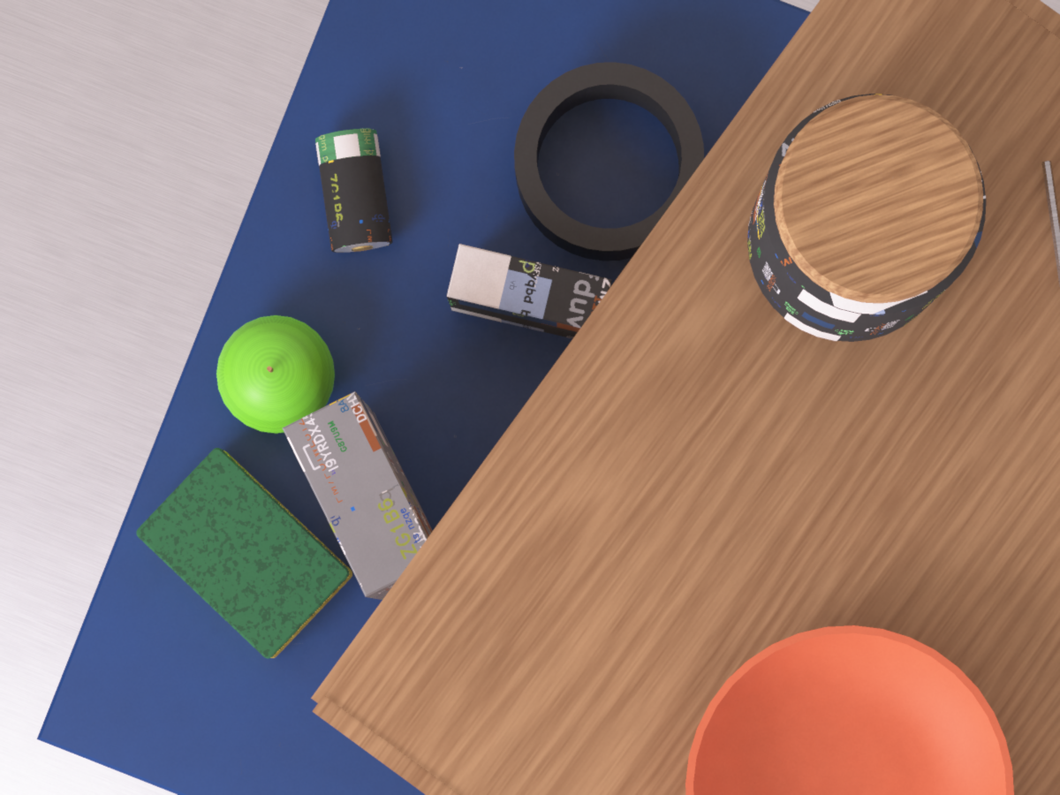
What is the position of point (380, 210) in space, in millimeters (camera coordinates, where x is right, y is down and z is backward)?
(-79, -99, -1796)

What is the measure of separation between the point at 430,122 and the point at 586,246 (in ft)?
0.40

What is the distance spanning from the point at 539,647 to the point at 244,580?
45.6 cm

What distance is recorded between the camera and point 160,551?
178.0cm

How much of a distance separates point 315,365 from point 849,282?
599 millimetres

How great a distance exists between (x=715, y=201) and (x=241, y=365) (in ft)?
1.53

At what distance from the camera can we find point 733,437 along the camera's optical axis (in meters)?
1.35

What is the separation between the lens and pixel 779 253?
48.62 inches

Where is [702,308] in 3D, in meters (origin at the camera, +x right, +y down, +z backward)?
(0.069, -0.035, -1.358)

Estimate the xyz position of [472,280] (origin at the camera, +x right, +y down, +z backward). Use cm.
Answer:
(-3.0, -6.0, -174.3)

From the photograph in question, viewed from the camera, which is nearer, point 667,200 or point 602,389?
point 602,389

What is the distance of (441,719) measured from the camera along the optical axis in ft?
4.42

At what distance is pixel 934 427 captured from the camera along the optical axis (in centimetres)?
135.4

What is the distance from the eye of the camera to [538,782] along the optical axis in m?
1.35

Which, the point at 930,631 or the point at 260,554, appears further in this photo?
the point at 260,554

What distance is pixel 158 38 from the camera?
2531 mm

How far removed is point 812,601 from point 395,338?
51.6cm

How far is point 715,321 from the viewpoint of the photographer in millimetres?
1358

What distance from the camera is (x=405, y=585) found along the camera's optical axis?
1352 mm

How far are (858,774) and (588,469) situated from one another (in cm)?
16.1
